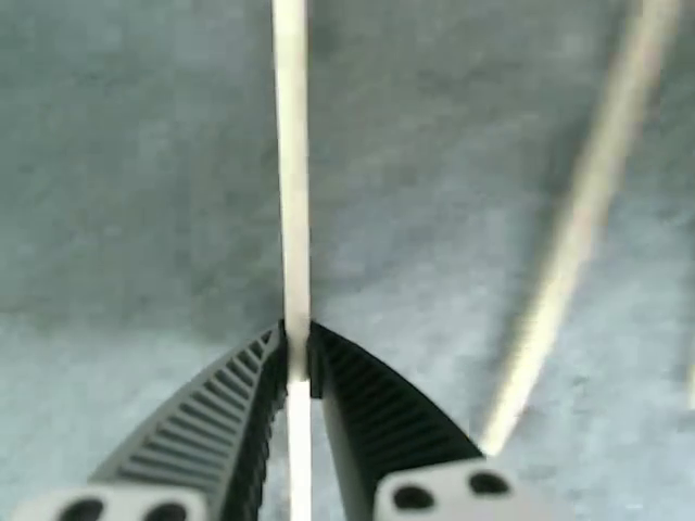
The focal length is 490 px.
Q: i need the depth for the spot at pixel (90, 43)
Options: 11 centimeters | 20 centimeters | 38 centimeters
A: 11 centimeters
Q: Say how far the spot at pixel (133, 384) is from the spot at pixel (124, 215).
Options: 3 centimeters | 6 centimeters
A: 6 centimeters
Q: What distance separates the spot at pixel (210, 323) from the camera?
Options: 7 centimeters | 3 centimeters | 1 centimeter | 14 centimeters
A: 14 centimeters
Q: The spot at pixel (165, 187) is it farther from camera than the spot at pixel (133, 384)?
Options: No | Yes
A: No
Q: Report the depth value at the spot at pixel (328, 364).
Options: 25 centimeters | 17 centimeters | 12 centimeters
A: 12 centimeters
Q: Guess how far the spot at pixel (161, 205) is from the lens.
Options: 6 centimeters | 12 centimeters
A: 12 centimeters
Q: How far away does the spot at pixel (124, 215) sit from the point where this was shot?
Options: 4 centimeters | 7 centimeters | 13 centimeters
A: 13 centimeters
